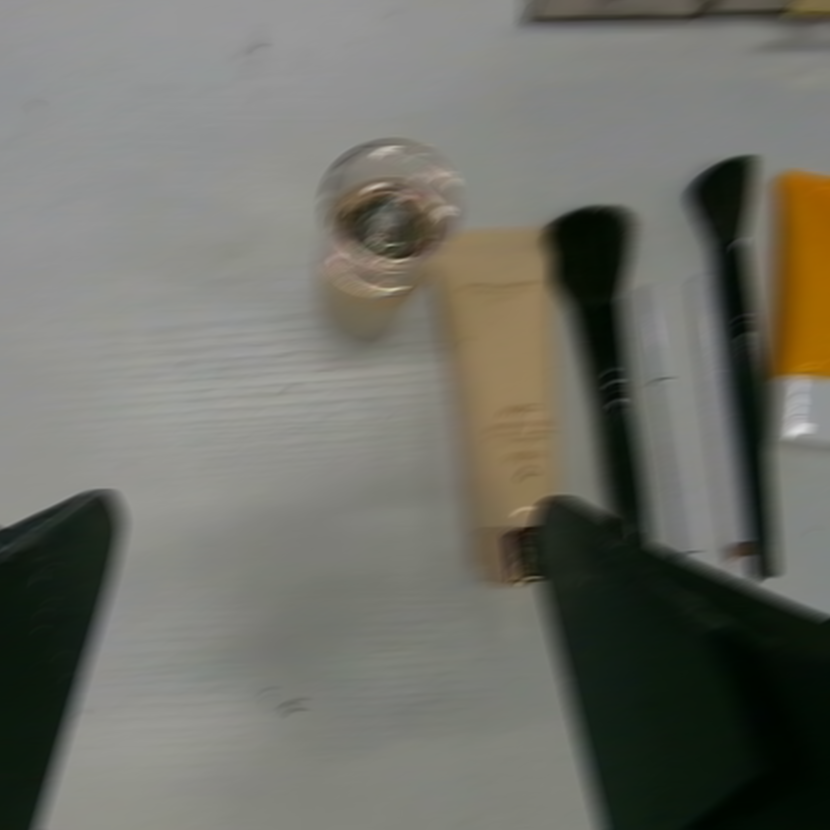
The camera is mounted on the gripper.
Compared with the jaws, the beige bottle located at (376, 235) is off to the right.
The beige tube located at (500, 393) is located 5.6in from the end effector's fingertips.
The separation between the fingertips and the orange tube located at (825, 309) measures 10.0in.
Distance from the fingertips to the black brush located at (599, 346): 7.4in.
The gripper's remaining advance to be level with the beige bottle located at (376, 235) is 3.2in.
